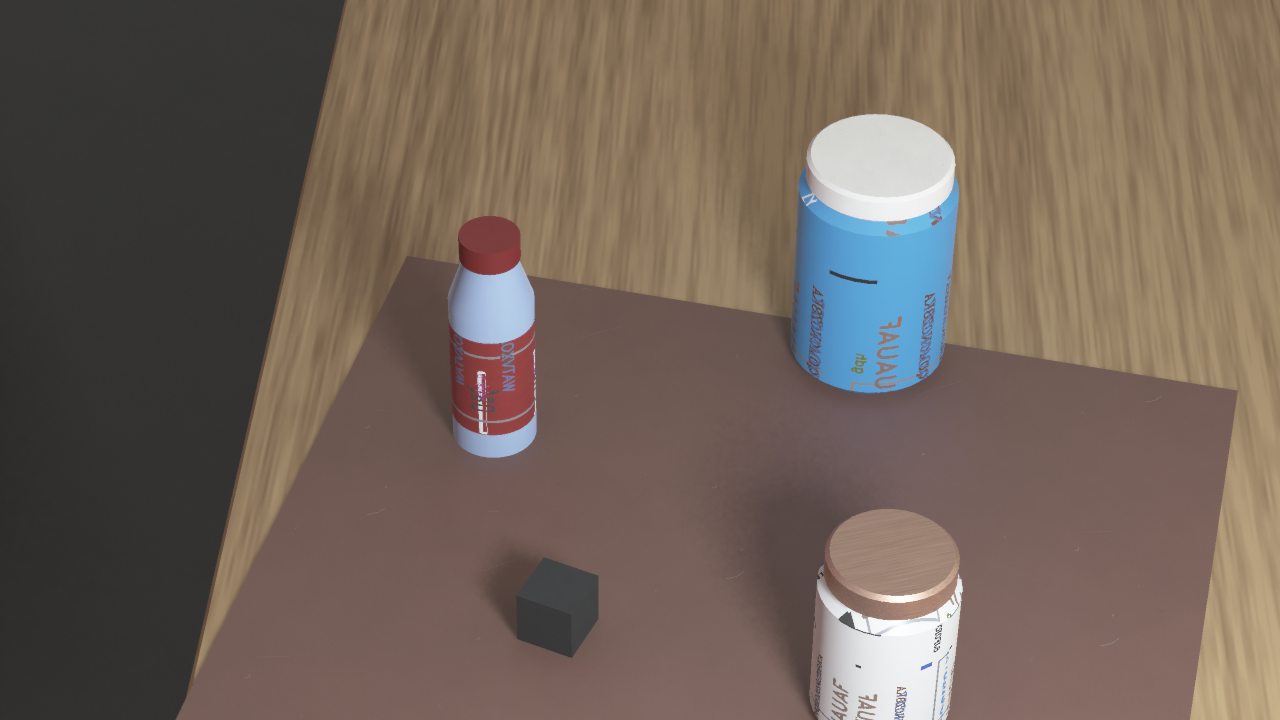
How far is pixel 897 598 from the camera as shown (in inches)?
51.17

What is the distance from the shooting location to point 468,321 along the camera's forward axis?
1.459 metres

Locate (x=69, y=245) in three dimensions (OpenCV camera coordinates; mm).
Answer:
(-498, -100, 2626)

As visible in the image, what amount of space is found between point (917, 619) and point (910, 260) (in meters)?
0.244

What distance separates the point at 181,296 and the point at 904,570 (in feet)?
4.485

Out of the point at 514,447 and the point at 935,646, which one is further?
the point at 514,447

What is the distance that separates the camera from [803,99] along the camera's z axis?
1756 millimetres

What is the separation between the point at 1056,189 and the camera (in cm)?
169.1

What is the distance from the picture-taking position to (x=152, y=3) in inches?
114.90

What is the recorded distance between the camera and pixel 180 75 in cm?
282.6

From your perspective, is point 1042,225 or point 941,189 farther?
point 1042,225

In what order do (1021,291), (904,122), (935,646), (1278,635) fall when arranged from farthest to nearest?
1. (1021,291)
2. (904,122)
3. (1278,635)
4. (935,646)

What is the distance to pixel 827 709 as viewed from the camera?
1.357 metres

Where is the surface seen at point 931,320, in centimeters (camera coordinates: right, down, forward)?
(14.8, -2.0, 153.0)

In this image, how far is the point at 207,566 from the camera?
2320mm

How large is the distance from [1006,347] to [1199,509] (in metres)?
0.151

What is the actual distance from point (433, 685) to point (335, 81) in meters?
0.496
